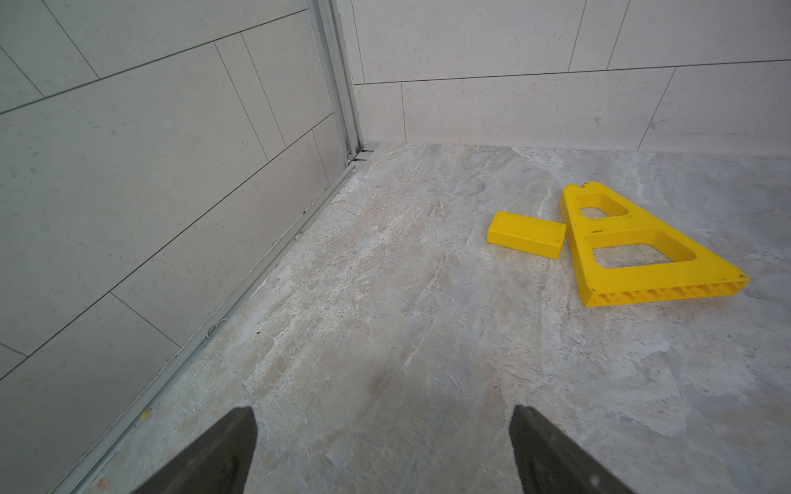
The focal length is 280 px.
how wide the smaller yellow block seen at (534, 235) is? 3.0 cm or so.
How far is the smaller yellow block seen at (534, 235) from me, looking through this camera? Roughly 23.5 cm.
